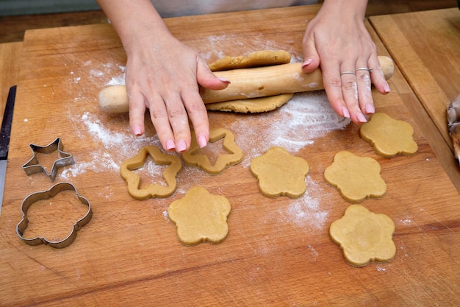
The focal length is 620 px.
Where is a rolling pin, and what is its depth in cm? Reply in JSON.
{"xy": [245, 85], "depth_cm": 78.0}
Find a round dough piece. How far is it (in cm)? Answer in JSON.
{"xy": [247, 64], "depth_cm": 79.4}
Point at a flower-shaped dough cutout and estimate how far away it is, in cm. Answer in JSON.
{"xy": [364, 236], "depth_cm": 68.9}
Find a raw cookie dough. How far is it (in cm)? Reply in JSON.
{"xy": [251, 104], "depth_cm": 79.6}
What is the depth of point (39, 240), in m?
0.67
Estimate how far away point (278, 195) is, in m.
0.72
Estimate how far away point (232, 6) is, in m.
0.94
